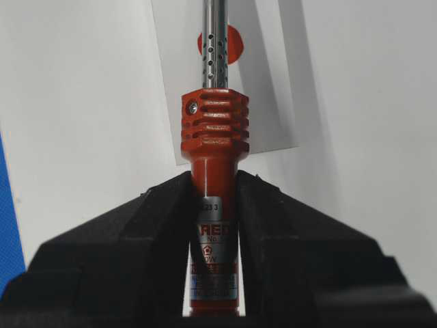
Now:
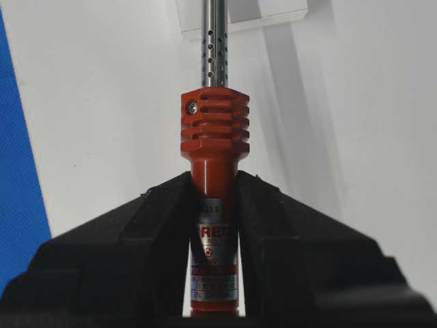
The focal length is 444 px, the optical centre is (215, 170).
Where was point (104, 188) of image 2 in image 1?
hidden
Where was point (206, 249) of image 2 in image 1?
moved
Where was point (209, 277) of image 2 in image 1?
moved
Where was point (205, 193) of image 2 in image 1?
moved
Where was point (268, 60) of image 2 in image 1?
hidden
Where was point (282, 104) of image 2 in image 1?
hidden
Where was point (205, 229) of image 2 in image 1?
moved
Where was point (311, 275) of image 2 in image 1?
on the gripper
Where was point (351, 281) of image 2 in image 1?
on the gripper
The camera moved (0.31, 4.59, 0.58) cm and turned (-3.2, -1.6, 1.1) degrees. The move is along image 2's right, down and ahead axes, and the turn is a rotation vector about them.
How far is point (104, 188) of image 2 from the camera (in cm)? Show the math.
Same point in image 1: hidden, so can't triangulate
Depth by eye ≈ 21.5 cm
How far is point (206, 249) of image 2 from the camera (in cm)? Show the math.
Same point in image 1: it moved, so can't triangulate
Depth by eye ≈ 14.3 cm
